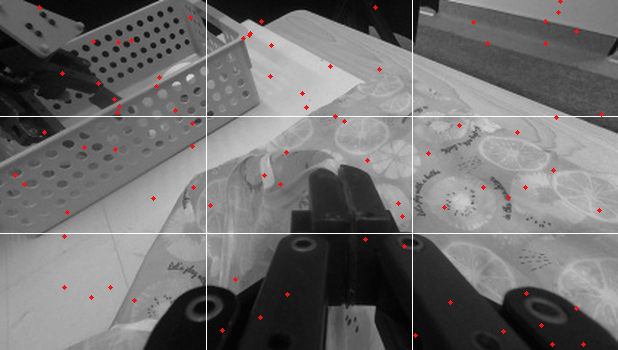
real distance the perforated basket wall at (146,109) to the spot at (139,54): 201 mm
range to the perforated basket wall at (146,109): 288 mm
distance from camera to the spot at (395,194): 251 mm
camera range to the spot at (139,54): 435 mm
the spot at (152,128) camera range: 303 mm
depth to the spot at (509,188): 229 mm
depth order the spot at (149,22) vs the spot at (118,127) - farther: the spot at (149,22)
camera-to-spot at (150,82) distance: 446 mm
